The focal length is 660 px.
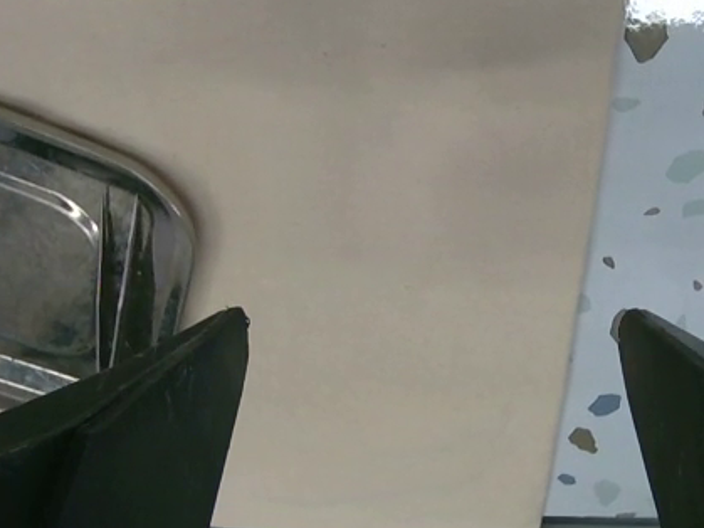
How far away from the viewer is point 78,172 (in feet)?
0.819

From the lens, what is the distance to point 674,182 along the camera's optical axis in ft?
0.686

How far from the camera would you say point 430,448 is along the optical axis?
1.028ft

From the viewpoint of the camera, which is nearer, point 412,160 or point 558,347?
point 412,160

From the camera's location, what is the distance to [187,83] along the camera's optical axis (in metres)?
0.220

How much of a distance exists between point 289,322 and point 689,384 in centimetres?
19.3

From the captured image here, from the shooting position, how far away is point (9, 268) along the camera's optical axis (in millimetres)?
288

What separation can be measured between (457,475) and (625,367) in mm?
201

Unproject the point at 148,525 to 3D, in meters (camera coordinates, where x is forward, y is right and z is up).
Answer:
(0.105, -0.030, -0.039)

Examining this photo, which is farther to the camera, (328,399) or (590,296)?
(328,399)

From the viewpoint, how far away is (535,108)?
0.662 feet

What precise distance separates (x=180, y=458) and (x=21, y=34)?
167mm

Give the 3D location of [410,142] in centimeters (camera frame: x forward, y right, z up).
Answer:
(21.7, 2.0, 4.0)

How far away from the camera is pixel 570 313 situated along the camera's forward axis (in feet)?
0.818

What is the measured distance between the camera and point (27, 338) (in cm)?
31.3

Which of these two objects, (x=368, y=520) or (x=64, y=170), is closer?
(x=64, y=170)

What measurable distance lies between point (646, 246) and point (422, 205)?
0.082 metres

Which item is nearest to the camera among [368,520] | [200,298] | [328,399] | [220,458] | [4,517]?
[4,517]

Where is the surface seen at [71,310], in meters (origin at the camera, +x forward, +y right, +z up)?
(0.296, -0.117, -0.019)

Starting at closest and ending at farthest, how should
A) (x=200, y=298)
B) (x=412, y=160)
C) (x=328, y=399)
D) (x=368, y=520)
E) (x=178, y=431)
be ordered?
(x=178, y=431), (x=412, y=160), (x=200, y=298), (x=328, y=399), (x=368, y=520)

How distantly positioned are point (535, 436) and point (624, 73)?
0.567ft

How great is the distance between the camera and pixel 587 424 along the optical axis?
290 millimetres

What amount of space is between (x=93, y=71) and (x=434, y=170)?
4.56 inches
